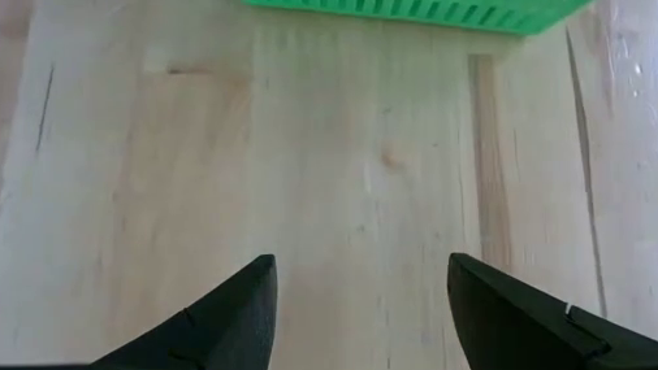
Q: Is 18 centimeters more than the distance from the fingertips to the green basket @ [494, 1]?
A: Yes
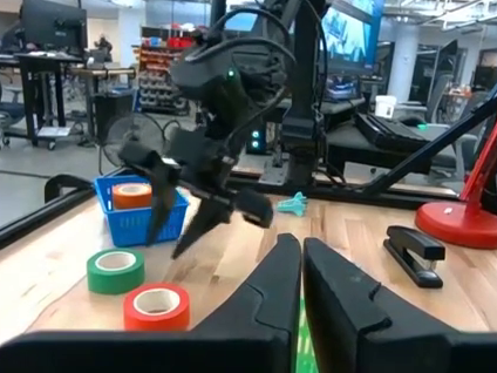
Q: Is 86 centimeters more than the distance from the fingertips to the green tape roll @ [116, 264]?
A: Yes
